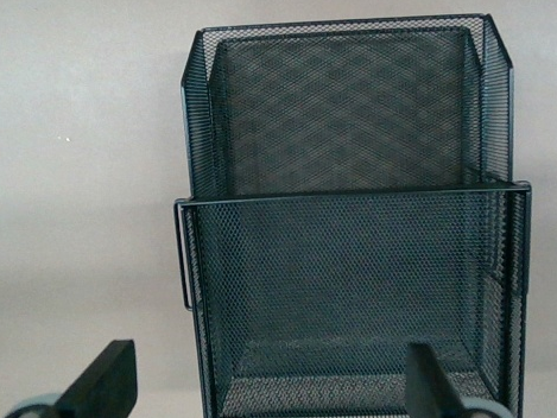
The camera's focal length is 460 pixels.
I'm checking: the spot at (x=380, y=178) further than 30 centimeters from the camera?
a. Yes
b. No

a

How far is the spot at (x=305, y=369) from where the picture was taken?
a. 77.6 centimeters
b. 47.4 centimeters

b

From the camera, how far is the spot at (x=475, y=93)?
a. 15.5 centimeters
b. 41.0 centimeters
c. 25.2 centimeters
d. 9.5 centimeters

b

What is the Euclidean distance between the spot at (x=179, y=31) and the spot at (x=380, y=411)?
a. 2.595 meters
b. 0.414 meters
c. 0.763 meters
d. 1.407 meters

b

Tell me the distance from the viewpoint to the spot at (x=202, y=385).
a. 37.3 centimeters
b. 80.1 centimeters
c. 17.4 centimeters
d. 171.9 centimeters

a

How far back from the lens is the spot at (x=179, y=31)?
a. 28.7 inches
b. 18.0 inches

b

